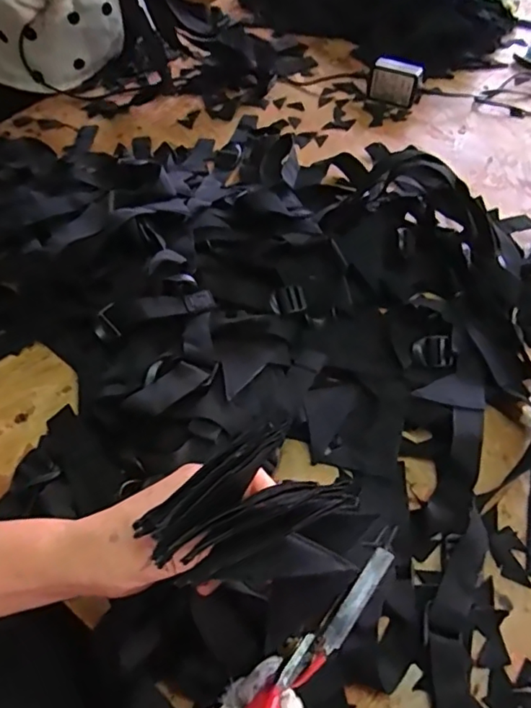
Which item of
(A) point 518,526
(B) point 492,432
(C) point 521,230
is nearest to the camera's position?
(A) point 518,526

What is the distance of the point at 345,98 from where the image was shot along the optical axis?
79.6 centimetres

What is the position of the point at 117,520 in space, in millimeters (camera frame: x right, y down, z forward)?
(-83, 94, 310)

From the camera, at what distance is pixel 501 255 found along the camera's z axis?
1.794 ft

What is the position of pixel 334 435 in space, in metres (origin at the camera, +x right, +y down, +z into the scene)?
(0.061, 0.072, 0.486)

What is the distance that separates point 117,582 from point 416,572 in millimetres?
234

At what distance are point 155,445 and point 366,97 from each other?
610 millimetres

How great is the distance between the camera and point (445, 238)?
1.958 ft

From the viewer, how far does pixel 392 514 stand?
17.61 inches

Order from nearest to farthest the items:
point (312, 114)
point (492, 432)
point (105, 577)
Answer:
point (105, 577) → point (492, 432) → point (312, 114)

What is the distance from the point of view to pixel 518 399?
0.508 meters

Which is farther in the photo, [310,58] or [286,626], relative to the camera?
[310,58]

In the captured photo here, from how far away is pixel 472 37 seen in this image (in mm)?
820

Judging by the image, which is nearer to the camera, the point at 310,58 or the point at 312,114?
the point at 312,114

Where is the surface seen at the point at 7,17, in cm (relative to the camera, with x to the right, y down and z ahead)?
(-34.9, -45.5, 74.4)

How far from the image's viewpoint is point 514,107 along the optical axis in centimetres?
77.7

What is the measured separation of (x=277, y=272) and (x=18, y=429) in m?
0.281

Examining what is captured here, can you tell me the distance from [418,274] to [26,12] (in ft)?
1.896

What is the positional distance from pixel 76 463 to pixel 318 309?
26.3cm

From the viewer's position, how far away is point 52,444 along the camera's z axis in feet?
1.586

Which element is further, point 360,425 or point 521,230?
point 521,230

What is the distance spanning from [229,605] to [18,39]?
31.30 inches

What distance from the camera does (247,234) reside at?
581 millimetres
